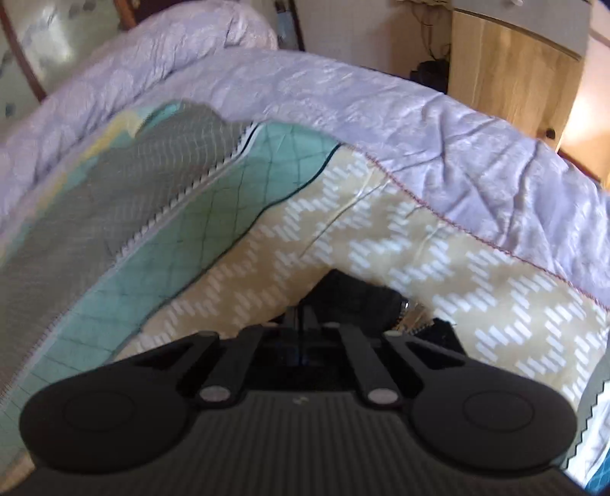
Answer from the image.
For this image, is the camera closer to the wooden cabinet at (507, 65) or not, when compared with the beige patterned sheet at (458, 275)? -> no
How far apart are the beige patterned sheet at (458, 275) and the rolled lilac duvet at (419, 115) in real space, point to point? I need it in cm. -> 19.3
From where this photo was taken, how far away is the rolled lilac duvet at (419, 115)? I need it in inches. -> 10.1
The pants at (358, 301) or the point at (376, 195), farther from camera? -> point at (376, 195)
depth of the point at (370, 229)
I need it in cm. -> 17.3
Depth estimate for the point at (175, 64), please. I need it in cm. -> 54.4
